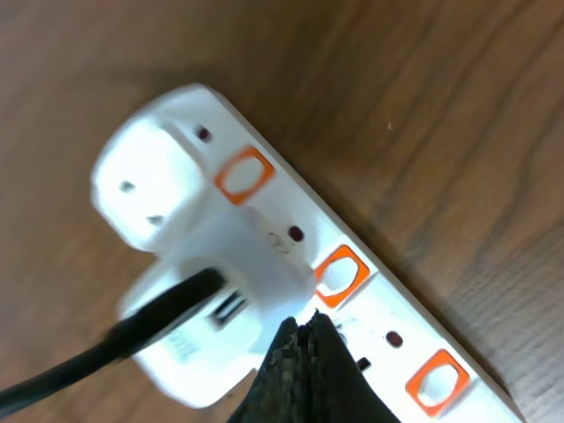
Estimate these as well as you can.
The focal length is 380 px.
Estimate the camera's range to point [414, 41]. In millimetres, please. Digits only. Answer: 146
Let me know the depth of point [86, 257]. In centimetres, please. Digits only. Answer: 20.3
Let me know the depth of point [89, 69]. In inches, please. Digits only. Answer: 7.5
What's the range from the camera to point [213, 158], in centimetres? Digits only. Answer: 15.1
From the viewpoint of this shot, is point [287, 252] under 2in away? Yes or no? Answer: No.
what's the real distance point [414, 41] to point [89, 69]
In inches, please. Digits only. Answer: 6.0
